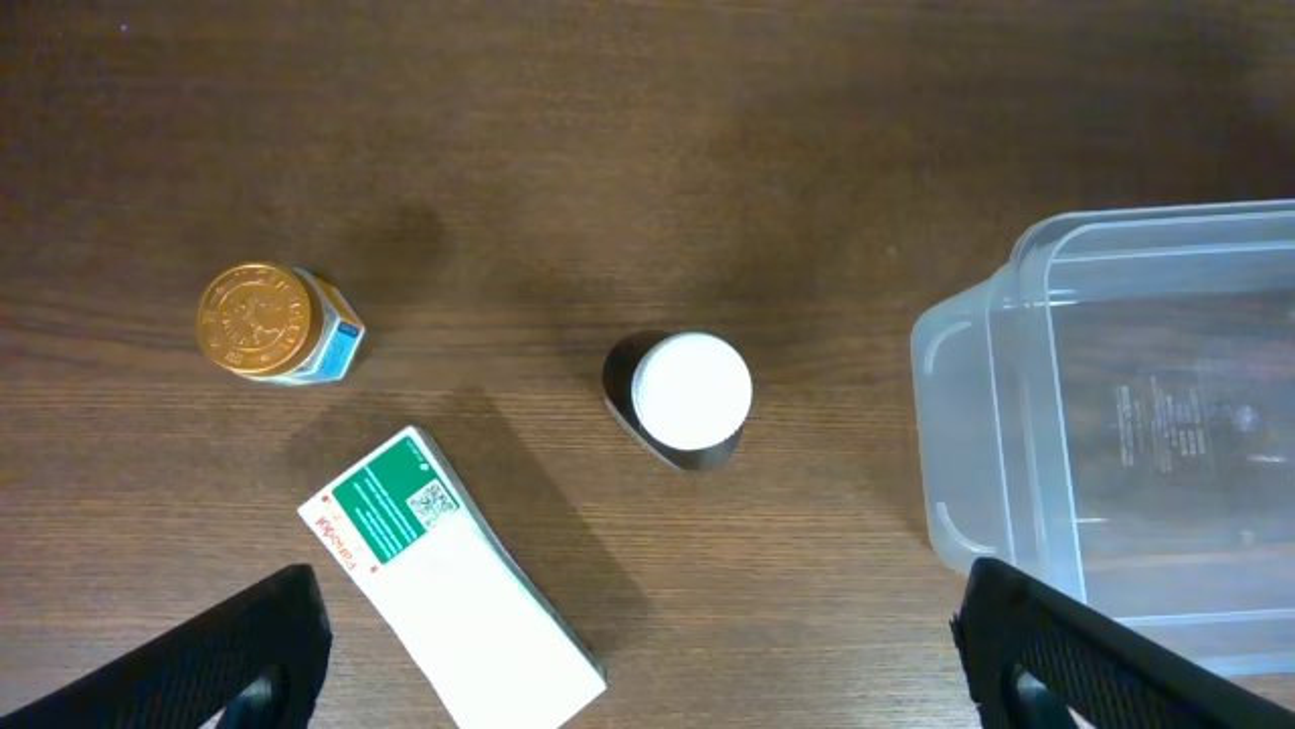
How far off is the dark white-capped bottle at (688,395) from whoever took this picture (centimetres)? 16.4
Can you tell whether the gold-lidded jar at (266,320) is broader than 2 centimetres? Answer yes or no. Yes
Depth estimate for the white box at (456,590), please. [centimetres] 23.5
